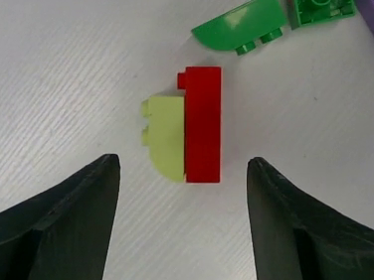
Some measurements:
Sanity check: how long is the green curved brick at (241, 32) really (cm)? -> 4.5 centimetres
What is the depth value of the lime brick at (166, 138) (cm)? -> 21.0 centimetres
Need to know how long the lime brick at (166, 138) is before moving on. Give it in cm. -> 4.4 centimetres
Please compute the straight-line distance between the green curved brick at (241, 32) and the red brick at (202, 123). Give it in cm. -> 5.2 centimetres
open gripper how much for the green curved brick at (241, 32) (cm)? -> 1.9 centimetres
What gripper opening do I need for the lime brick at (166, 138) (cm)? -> 2.3 centimetres
